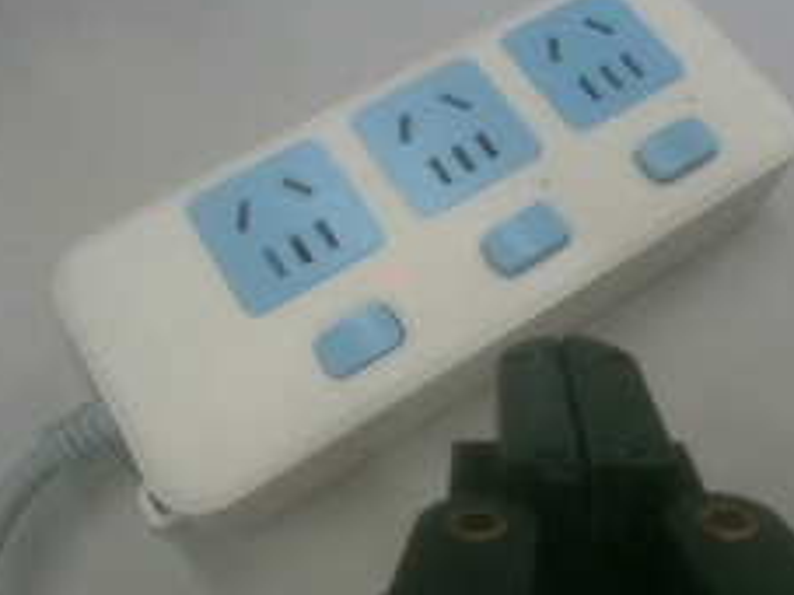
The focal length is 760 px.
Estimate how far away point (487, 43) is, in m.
0.184
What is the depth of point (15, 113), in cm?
21.0
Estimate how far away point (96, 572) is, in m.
0.168
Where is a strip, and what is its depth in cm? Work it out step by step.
Position in the image: (435, 225)
Edge pixels: (113, 410), (748, 64)
Span in pixels = √((748 − 113)² + (410 − 64)²) = 723 px
True span ≈ 16.3 cm
Depth = focal length × true span / span in pixels = 760 × 16.3 / 723 = 17.1 cm
